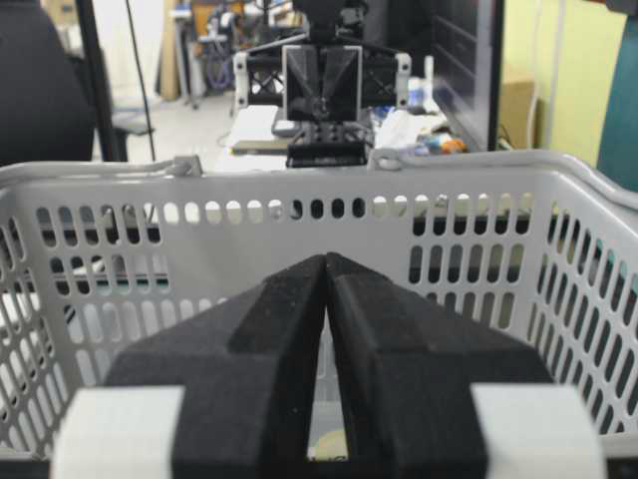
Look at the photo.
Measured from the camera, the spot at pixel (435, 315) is 10 centimeters away.
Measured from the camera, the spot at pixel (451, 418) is 8 centimeters away.
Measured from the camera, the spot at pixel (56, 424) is 43 centimeters away.
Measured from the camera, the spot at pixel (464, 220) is 44 centimeters away.
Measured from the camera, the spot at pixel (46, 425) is 41 centimeters away.
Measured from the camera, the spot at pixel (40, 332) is 43 centimeters away.
